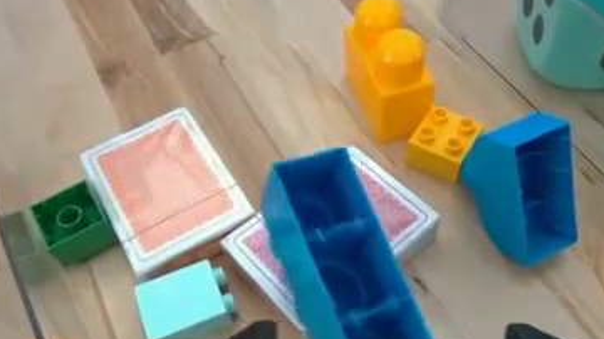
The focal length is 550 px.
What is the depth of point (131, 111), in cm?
34.7
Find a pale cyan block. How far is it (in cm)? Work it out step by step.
Position in the image: (183, 302)
Edge pixels: (141, 321), (226, 290)
Size in pixels = sqrt((226 - 141)^2 + (321 - 290)^2) = 90 px
Real size ≈ 4.2 cm
Distance from the camera = focal length * real size / size in pixels = 550 * 4.2 / 90 = 25.7 cm
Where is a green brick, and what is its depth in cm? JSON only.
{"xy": [64, 219], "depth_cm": 28.7}
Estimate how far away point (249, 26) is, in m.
0.384
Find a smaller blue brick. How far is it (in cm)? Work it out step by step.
Position in the image: (527, 180)
Edge pixels: (513, 120), (523, 265)
Size in pixels = sqrt((523 - 513)^2 + (265 - 120)^2) = 145 px
Real size ≈ 7.0 cm
Distance from the camera = focal length * real size / size in pixels = 550 * 7.0 / 145 = 26.6 cm
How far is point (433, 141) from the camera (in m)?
0.299
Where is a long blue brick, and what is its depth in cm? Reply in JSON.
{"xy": [366, 326], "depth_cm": 19.8}
